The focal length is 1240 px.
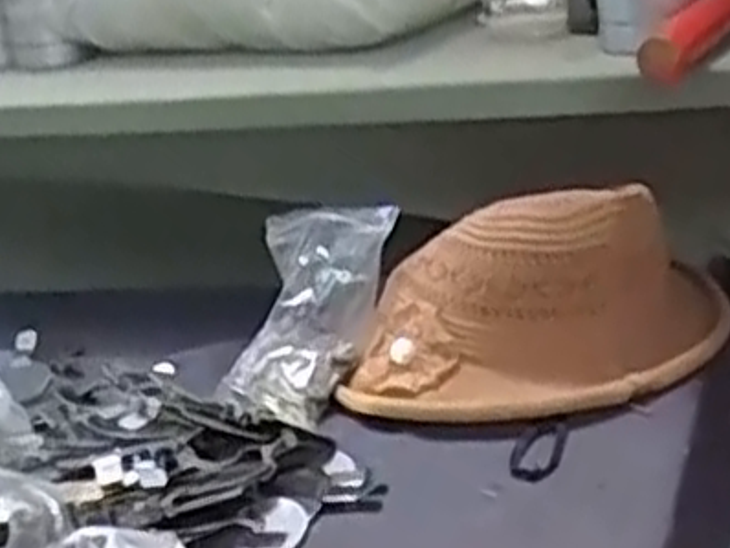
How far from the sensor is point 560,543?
2.016 ft

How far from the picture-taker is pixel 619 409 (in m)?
0.731

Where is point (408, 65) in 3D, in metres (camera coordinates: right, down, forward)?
(0.029, -0.141, 0.832)

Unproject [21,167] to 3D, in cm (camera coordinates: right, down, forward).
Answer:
(-28.8, -9.0, 108.2)

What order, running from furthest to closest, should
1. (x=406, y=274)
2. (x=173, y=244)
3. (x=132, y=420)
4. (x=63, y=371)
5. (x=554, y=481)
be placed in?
(x=173, y=244) > (x=63, y=371) > (x=406, y=274) > (x=132, y=420) > (x=554, y=481)

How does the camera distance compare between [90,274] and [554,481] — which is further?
[90,274]

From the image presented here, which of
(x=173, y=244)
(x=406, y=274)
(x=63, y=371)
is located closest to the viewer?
(x=406, y=274)

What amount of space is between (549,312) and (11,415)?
0.320 m

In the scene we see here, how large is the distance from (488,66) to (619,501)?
1.005 ft

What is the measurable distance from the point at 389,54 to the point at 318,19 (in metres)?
0.057

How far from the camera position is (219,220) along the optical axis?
1057 millimetres

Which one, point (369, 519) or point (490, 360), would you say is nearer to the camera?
point (369, 519)

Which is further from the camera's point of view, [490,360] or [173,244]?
[173,244]

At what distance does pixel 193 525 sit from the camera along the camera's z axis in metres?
0.669

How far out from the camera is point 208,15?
94.1cm

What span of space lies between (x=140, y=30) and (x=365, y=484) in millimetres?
460

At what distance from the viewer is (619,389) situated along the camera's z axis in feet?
2.399

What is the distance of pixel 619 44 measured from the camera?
2.578 ft

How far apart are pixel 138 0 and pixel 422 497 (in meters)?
0.484

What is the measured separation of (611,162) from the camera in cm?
82.1

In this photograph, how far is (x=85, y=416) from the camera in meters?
0.765

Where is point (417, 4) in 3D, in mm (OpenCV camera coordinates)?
(37, -189, 865)

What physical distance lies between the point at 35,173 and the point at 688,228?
1.809 ft
